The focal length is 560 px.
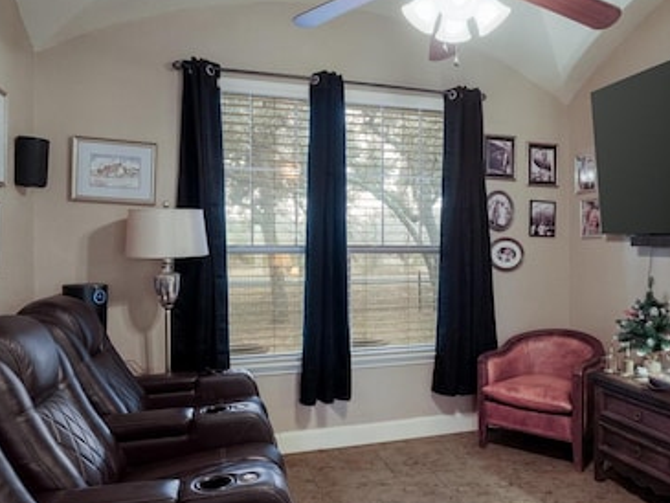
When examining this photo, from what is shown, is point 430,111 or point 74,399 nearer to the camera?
point 74,399

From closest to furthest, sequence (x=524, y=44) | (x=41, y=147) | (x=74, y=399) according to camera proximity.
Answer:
(x=74, y=399)
(x=41, y=147)
(x=524, y=44)

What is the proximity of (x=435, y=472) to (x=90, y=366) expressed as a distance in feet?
6.38

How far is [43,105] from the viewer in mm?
3391

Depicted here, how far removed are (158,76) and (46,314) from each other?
1635 millimetres

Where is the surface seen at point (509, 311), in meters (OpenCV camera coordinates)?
(1.29, 0.44, 4.00)

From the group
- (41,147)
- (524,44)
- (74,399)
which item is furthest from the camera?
(524,44)

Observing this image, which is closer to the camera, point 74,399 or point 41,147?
point 74,399

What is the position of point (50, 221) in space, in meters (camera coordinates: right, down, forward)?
(-1.59, -0.17, 3.43)

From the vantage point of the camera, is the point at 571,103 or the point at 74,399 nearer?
the point at 74,399

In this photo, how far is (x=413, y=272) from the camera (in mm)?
3958

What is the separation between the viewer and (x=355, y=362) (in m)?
3.82

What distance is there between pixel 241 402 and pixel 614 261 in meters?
2.54

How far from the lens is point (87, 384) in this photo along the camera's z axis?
2.52m

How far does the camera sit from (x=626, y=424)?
2.76 meters

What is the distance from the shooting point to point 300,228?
3745mm

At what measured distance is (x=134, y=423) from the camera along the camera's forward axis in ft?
8.09

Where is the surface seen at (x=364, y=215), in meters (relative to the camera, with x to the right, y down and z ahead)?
(0.22, -0.25, 3.84)

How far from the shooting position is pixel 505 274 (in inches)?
157

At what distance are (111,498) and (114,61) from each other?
8.67 feet

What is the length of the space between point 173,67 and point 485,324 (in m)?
2.60

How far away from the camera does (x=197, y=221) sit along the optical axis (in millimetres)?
3183

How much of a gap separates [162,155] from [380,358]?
1915 millimetres
